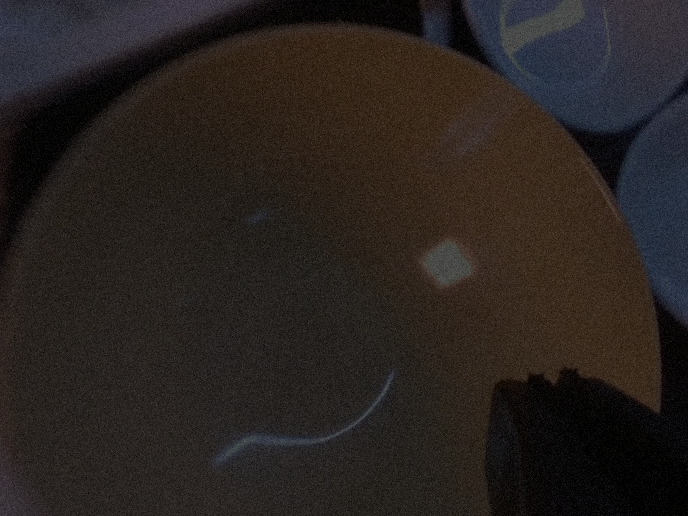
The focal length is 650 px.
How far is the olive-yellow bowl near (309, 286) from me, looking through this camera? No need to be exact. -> Approximately 0.29m.
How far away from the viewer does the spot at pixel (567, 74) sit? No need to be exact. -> Approximately 0.35m.
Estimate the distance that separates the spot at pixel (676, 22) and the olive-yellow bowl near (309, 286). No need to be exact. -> Approximately 0.24m.
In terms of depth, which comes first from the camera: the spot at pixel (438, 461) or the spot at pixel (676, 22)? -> The spot at pixel (438, 461).
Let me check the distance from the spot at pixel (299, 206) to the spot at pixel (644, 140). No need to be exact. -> Approximately 0.19m.
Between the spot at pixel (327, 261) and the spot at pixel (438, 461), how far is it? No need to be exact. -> Approximately 0.10m.
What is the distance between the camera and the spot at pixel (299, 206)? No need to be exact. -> Approximately 0.29m.
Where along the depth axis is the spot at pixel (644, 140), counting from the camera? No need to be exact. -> Approximately 0.35m.
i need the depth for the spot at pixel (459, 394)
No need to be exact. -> Approximately 0.29m.
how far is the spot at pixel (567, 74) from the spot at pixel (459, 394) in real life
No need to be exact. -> Approximately 0.18m.
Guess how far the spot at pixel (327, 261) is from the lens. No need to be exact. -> Approximately 0.29m.
